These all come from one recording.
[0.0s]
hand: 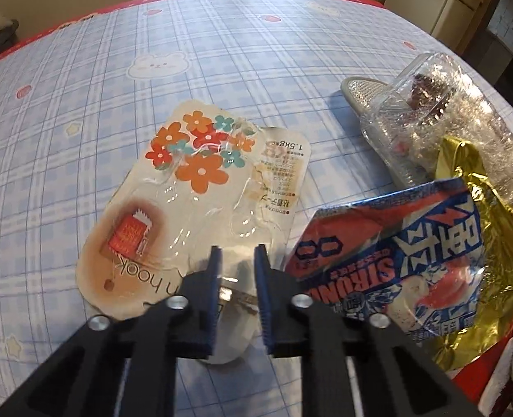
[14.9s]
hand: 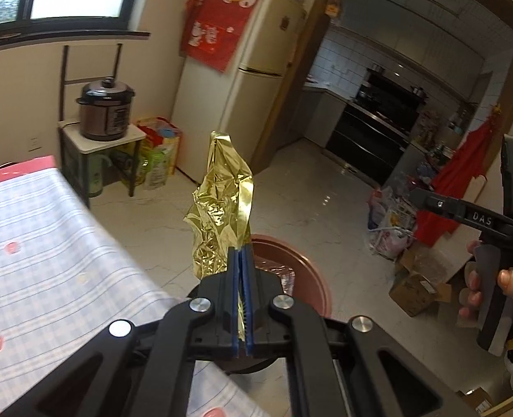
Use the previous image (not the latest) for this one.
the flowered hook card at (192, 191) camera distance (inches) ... 6.1
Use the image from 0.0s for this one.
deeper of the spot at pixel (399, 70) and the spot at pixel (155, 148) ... spot at pixel (399, 70)
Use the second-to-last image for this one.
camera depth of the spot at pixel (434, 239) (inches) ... 3.7
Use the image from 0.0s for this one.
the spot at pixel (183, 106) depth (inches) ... 7.6
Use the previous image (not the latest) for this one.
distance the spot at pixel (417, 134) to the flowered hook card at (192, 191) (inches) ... 6.1
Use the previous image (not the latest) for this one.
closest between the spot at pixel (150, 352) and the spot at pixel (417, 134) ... spot at pixel (150, 352)
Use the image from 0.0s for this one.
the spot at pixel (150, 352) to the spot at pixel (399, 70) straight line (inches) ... 15.3
